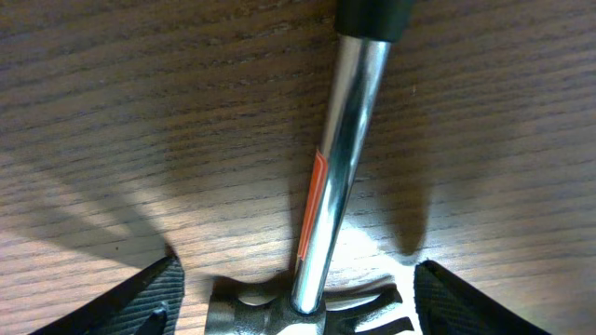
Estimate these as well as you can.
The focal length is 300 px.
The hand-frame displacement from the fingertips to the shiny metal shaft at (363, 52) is 0.5 inches to the right, 2.6 inches up and 0.4 inches back.
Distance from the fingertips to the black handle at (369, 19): 2.9 inches.
